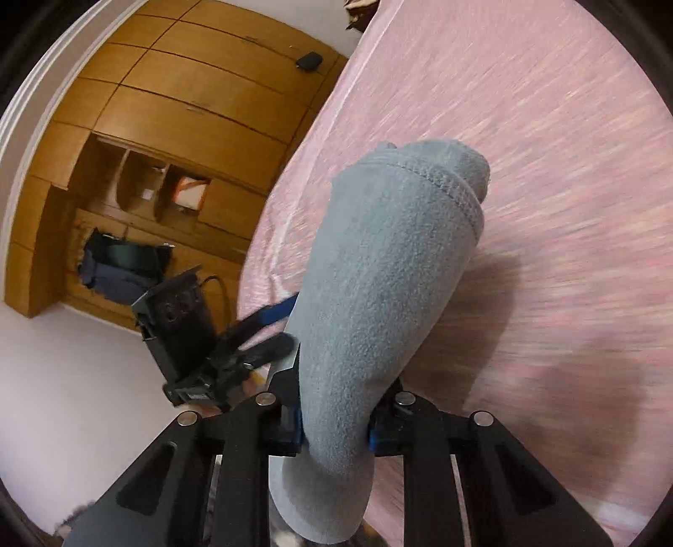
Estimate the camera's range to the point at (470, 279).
0.149 m
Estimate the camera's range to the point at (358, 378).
0.071 m
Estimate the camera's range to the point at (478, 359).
0.128 m
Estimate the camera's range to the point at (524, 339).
0.107 m
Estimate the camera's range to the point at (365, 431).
0.072 m
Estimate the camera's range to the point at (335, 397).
0.070 m
